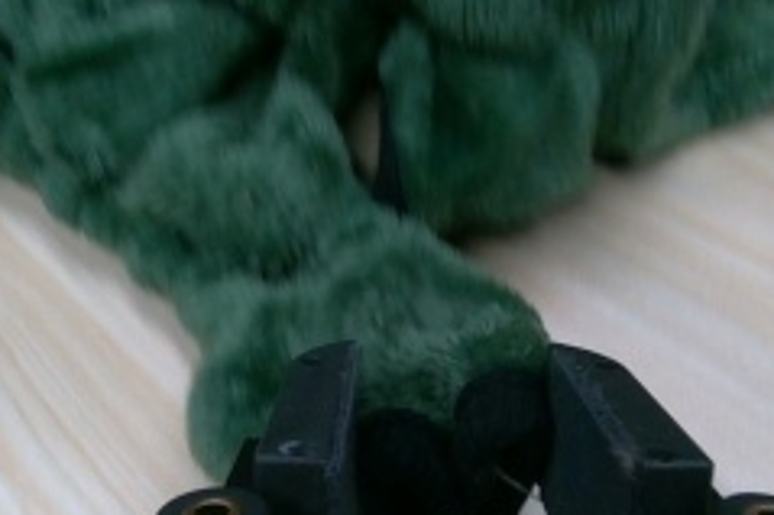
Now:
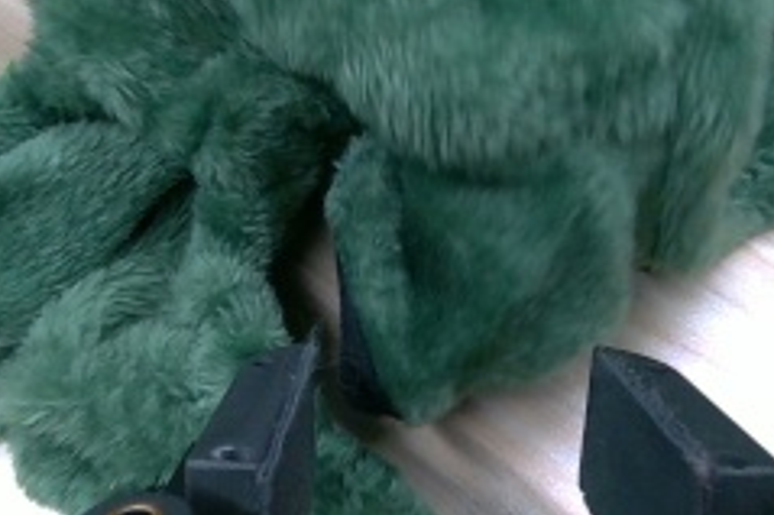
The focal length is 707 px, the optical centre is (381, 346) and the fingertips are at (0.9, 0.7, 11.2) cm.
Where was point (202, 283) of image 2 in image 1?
[286, 114]
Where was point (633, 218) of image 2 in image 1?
[599, 98]
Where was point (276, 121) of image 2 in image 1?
[353, 0]
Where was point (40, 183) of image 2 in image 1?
[159, 38]
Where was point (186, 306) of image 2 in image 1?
[272, 132]
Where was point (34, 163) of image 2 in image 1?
[155, 23]
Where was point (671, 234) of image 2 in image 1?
[627, 117]
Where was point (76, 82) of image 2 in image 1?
out of view
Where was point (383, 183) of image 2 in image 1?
[424, 50]
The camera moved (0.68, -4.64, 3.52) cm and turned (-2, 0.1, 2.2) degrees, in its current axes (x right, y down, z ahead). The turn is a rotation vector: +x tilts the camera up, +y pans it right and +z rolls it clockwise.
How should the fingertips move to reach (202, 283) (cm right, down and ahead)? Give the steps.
Match in image 1: (286, 114)
Lens distortion: small
Without the rotation = (286, 114) rotated by (2, -0.1, -2.2) degrees = (274, 90)
Shift in y = 90 - 283 = -193 px
Pixels from centre = 90 - 346 = -256 px
Depth = (focal length × move down - pixels from centre × move ahead) / shift = (707 × (-4.64) - (-256) × 3.52) / (-193) = (-3280.48 - (-901.12)) / (-193) = -2379.36 / (-193) = 12.3 cm
Right of the camera = (x - centre x) × depth / focal length = (202 - 381) × 12.3 / 707 = -3.1 cm
Down from the camera = (y - centre y) × depth / focal length = (283 - 346) × 12.3 / 707 = -1.1 cm
From the fingertips = (right, down, depth) - fingertips = (-3.1, -1.1, 12.3) - (0.9, 0.7, 11.2) = (-4.0, -1.8, 1.1) cm
Between the fingers? no
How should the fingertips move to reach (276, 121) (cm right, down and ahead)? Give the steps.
Match in image 1: (353, 0)
Lens distortion: small
Without the rotation = (353, 0) rotated by (2, -0.1, -2.2) degrees = (337, -30)
Shift in y = -30 - 121 = -151 px
Pixels from centre = -30 - 346 = -376 px
Depth = (focal length × move down - pixels from centre × move ahead) / shift = (707 × (-4.64) - (-376) × 3.52) / (-151) = (-3280.48 - (-1323.52)) / (-151) = -1956.96 / (-151) = 13.0 cm
Right of the camera = (x - centre x) × depth / focal length = (276 - 381) × 13.0 / 707 = -1.9 cm
Down from the camera = (y - centre y) × depth / focal length = (121 - 346) × 13.0 / 707 = -4.1 cm
From the fingertips = (right, down, depth) - fingertips = (-1.9, -4.1, 13.0) - (0.9, 0.7, 11.2) = (-2.8, -4.8, 1.8) cm
Between the fingers? no
